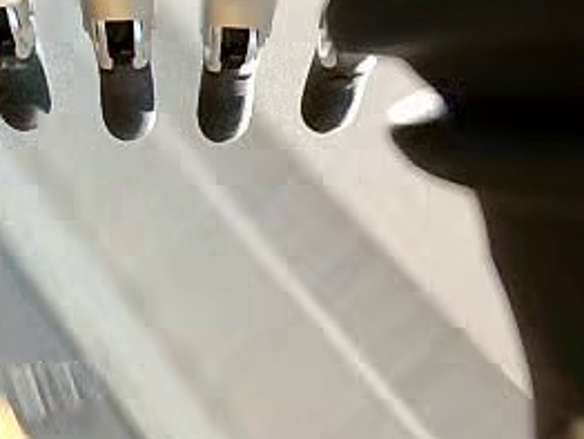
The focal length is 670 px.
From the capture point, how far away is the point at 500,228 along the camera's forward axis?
0.079 m

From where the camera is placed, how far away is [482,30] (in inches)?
2.61

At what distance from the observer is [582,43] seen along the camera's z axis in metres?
0.060

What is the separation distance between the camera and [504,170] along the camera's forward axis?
2.81 inches

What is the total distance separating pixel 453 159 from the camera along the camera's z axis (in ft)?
0.255

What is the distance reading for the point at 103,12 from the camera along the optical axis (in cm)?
14.6

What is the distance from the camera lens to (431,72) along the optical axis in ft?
0.248

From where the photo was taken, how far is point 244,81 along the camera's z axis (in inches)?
7.31
